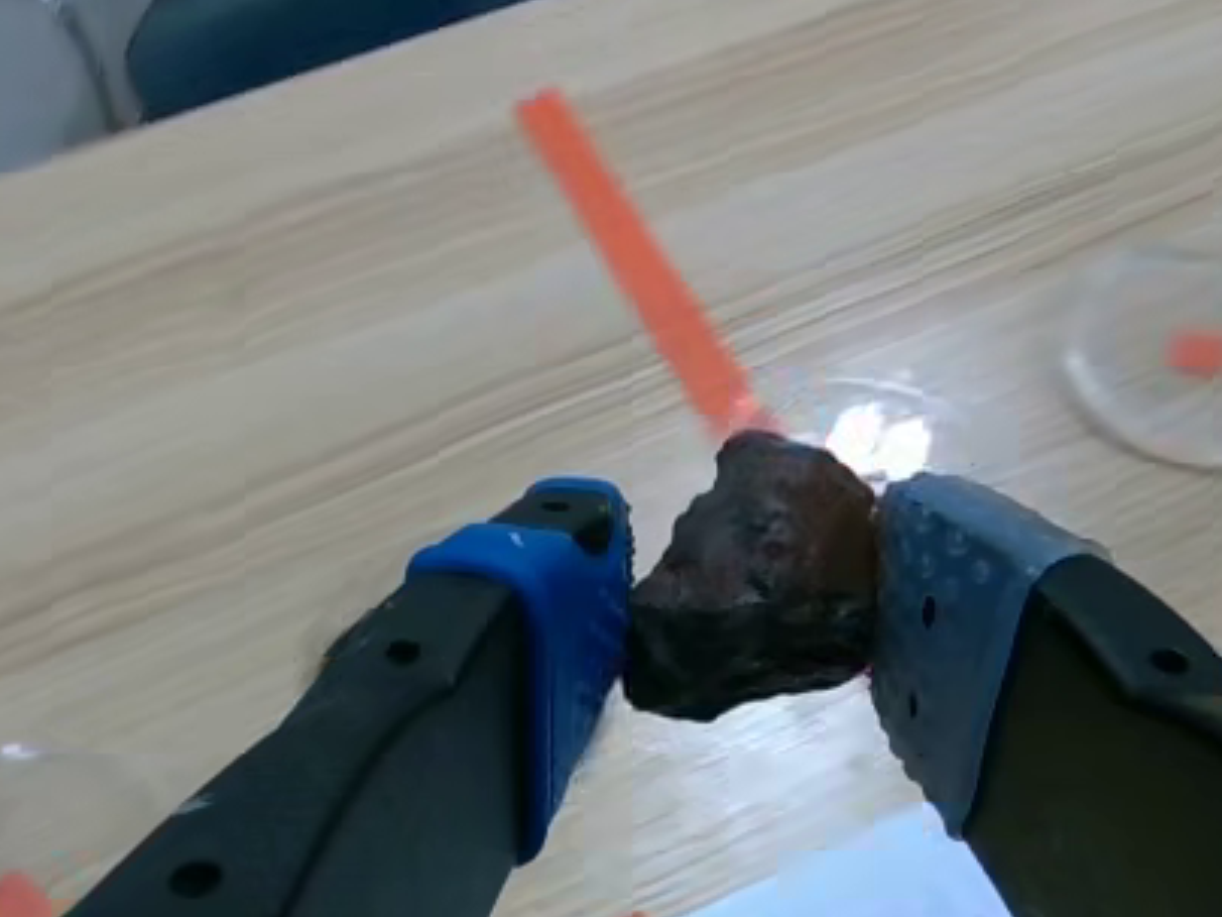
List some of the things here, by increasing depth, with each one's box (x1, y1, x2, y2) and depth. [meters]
- blue plastic object: [405, 478, 632, 863], 0.122 m
- clear petri dish: [762, 378, 953, 493], 0.382 m
- orange tape strip: [517, 91, 771, 439], 0.399 m

